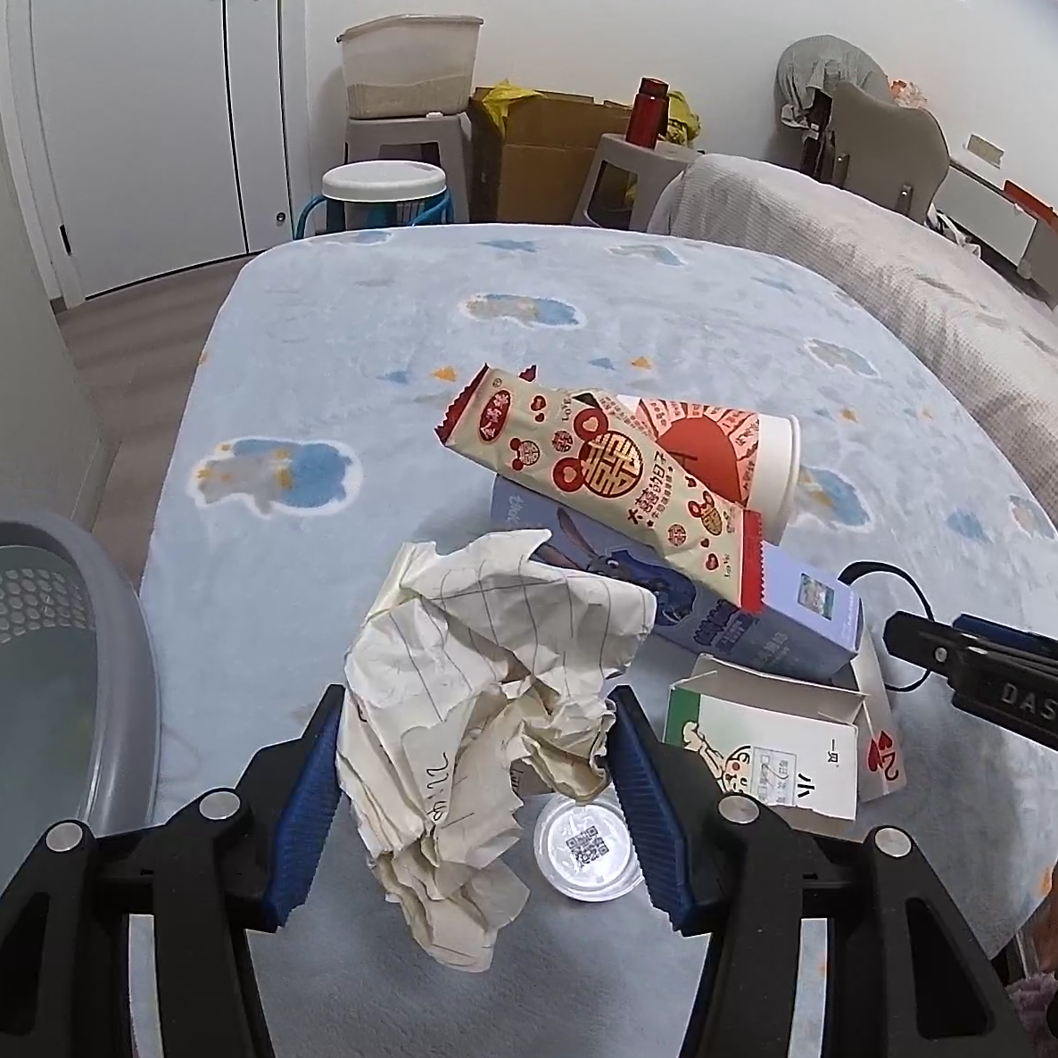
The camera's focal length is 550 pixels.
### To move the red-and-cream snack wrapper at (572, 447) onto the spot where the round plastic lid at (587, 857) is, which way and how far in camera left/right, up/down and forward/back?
right 0.00 m, then down 0.13 m, then back 0.01 m

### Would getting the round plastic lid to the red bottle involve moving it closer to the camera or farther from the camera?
farther

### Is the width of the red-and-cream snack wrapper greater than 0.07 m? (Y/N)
N

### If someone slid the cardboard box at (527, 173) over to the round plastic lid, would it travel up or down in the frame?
down

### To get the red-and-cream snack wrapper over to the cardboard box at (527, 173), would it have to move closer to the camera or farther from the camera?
farther

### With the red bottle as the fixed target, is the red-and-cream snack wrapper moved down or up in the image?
up

